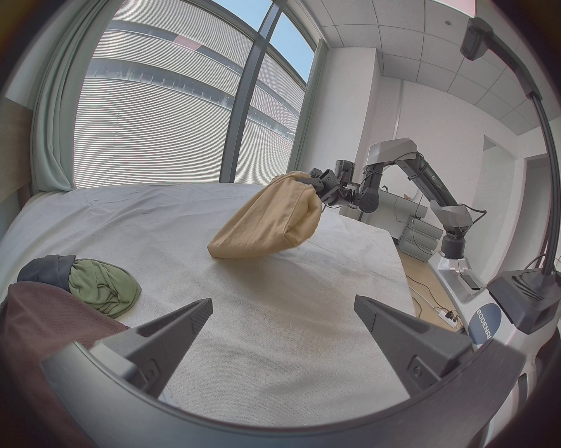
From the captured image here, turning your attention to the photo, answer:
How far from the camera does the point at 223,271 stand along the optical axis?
0.300 meters

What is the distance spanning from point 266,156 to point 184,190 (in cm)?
116.0

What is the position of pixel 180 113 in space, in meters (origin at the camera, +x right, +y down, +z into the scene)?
(-0.765, -0.854, 0.862)

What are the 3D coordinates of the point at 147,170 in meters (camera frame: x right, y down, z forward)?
(-0.959, -0.388, 0.834)

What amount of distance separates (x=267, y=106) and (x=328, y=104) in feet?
3.030

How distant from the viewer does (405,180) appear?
6.325ft

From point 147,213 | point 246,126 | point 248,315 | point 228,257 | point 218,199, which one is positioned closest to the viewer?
point 248,315

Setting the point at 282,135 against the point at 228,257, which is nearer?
the point at 228,257

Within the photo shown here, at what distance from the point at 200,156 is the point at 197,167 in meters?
0.106

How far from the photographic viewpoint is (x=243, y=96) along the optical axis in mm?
1145

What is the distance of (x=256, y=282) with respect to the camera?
0.977 feet

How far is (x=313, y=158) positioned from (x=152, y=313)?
7.198 feet

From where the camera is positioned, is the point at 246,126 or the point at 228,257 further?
the point at 246,126

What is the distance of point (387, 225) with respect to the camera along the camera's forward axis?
2256 mm

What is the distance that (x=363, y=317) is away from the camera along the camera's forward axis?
0.081m

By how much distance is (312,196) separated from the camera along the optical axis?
0.251m

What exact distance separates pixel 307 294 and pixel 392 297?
0.259 m

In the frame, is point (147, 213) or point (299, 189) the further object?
point (147, 213)

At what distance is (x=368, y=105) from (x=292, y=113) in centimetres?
103.4

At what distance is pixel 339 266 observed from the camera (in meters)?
0.429

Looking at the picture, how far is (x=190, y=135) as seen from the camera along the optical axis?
102.0 cm

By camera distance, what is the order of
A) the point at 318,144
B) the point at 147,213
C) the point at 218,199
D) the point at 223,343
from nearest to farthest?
1. the point at 223,343
2. the point at 147,213
3. the point at 218,199
4. the point at 318,144

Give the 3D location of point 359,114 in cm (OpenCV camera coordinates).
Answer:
(103.6, -143.6, 155.6)
